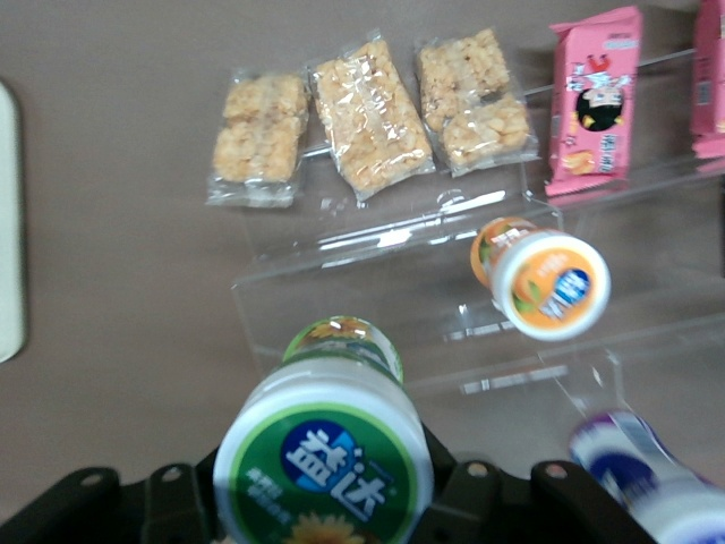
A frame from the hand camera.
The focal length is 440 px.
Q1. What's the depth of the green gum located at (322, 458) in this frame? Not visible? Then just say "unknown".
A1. ~10.4 cm

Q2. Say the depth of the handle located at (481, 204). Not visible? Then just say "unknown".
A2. unknown

